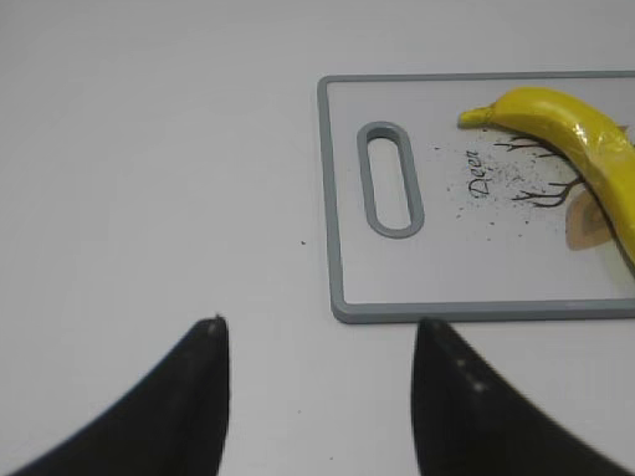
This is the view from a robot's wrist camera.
[request] How far is the point at (474, 179) from where the picture was taken, in inches? Return JSON.
[reply] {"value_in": 17.1}
[request] How much further away from here is the point at (429, 60) than the point at (337, 453), in inches? Return JSON.
[reply] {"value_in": 7.7}
[request] please estimate depth for the point at (210, 244)
Answer in inches. Return JSON.
[reply] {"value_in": 15.9}
[request] In the actual world, the point at (337, 453) is how far from the point at (25, 441), in inches? Return JSON.
[reply] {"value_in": 6.5}
